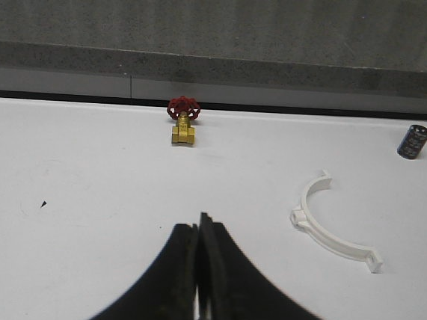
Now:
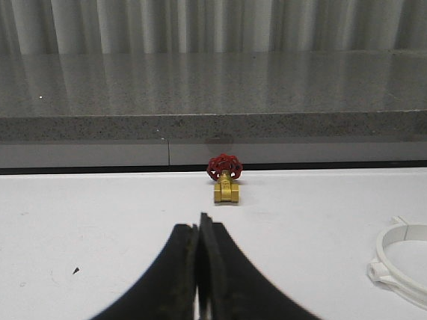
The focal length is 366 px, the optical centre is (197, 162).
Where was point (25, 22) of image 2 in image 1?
out of view
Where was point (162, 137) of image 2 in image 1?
[125, 72]
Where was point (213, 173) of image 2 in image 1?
[172, 112]
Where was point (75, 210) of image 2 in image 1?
[39, 142]
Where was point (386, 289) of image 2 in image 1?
[301, 231]
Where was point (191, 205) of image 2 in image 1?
[151, 145]
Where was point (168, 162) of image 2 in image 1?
[129, 95]
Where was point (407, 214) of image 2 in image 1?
[335, 164]
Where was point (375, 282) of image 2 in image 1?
[295, 225]
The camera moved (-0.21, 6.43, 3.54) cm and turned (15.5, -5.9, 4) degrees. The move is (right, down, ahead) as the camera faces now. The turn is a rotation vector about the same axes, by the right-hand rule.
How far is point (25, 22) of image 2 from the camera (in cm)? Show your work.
Match in image 1: out of view, so can't triangulate
Estimated depth: about 106.4 cm
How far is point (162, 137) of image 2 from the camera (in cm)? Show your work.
Match in image 1: (125, 72)
Lens distortion: small
With the camera's turn undone = (125, 72) rotated by (-15.5, 5.9, -4) degrees = (163, 177)
Shift in y = 177 - 137 = 40 px
Pixels from centre = 177 - 162 = 15 px
Depth = (focal length * move down - pixels from centre * move ahead) / shift = (366 * 6.43 - 15 * 3.54) / 40 = (2353.38 - 53.1) / 40 = 2300.28 / 40 = 57.5 cm
